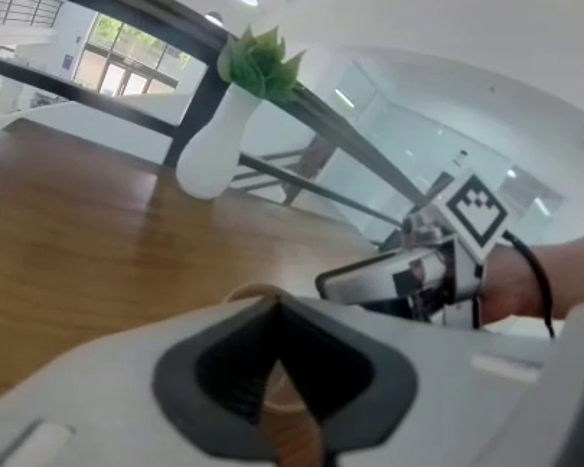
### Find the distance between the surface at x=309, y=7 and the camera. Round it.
277 centimeters.

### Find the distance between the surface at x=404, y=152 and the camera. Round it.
353 centimeters.

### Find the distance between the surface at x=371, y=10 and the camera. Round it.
183 centimeters.

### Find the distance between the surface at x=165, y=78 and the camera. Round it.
508 centimeters.

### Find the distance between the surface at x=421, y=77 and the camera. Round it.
313 centimeters.

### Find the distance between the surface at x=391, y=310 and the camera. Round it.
23 centimeters.

